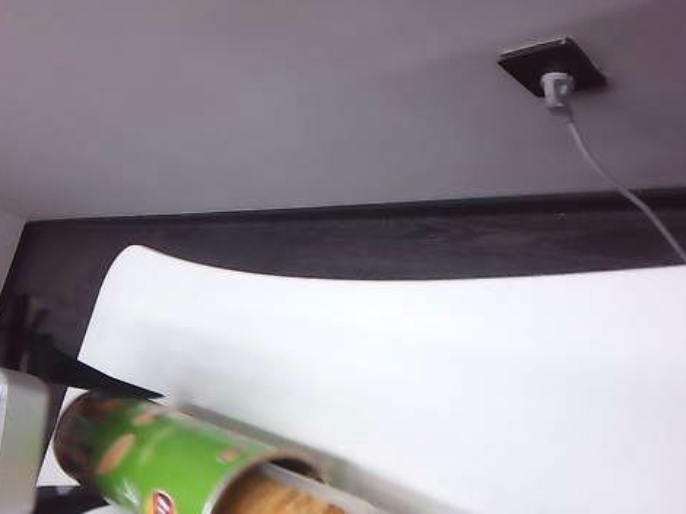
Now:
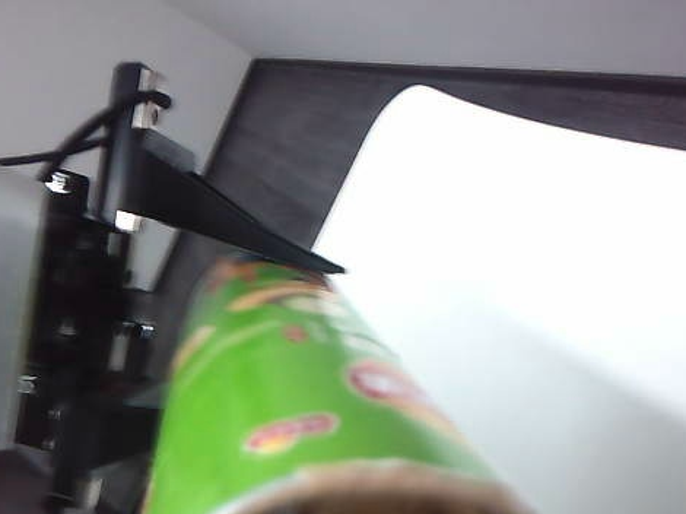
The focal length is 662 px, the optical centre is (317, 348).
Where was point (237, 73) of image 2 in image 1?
[14, 237]
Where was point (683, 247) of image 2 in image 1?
[302, 342]
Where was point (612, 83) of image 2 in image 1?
[336, 214]
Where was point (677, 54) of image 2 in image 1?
[374, 187]
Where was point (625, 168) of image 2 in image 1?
[267, 292]
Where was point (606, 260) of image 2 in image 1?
[263, 360]
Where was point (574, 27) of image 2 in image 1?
[292, 174]
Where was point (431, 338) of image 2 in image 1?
hidden
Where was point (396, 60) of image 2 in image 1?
[160, 211]
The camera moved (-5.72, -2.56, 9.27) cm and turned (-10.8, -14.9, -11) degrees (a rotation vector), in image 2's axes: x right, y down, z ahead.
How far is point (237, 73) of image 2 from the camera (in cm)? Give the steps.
Match in image 1: (14, 237)
Lens distortion: small
With the camera's turn undone = (14, 237) rotated by (10.8, 14.9, 11) degrees = (230, 77)
Parallax in x = 230 − 237 = -7 px, too small to triangulate
Estimated depth ≈ 302.4 cm
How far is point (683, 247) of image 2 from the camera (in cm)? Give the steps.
Match in image 1: (302, 342)
Lens distortion: small
With the camera's turn undone = (302, 342) rotated by (10.8, 14.9, 11) degrees = (492, 228)
Parallax in x = 492 − 683 = -191 px
Pixels from centre = 492 − 317 = 175 px
Depth = (focal length × move right − pixels from centre × move ahead) ÷ parallax = (662 × (-5.72) − 175 × 9.27) ÷ (-191) = (-3786.64 − 1622.25) ÷ (-191) = -5408.89 ÷ (-191) = 28.3 cm
